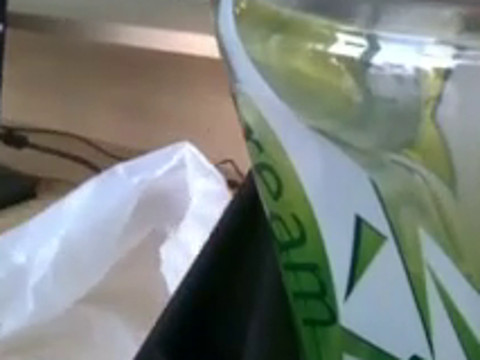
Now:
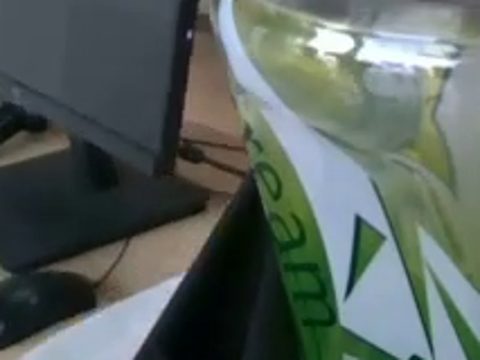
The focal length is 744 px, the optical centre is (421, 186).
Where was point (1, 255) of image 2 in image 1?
out of view
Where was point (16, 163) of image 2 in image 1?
out of view
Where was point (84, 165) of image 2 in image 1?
out of view
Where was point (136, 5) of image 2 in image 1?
out of view
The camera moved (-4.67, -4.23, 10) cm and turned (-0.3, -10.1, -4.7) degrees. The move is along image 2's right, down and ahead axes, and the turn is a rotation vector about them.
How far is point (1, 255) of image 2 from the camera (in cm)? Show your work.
Same point in image 1: out of view, so can't triangulate
Depth ≈ 58.3 cm
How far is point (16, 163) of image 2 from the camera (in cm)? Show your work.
Same point in image 1: out of view, so can't triangulate
Depth ≈ 74.2 cm
